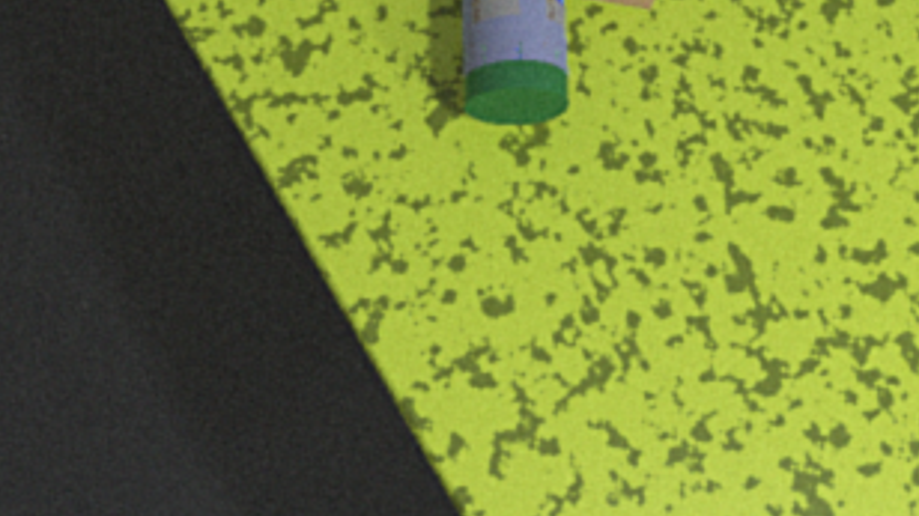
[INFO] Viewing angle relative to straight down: 14°
